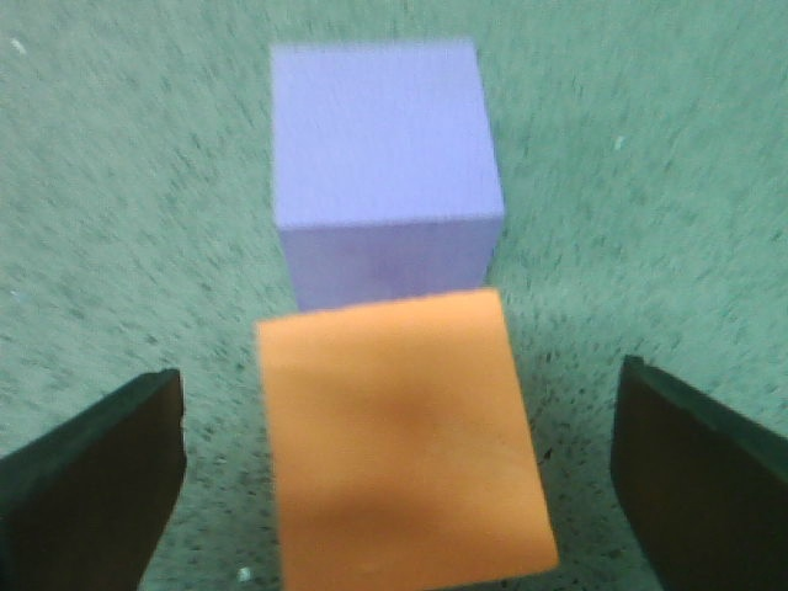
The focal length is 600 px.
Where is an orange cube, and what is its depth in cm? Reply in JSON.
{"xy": [409, 485], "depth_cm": 12.7}
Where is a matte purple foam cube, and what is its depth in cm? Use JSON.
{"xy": [387, 187], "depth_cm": 16.0}
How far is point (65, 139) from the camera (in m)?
0.239
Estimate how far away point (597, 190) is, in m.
0.235
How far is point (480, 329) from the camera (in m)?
0.144
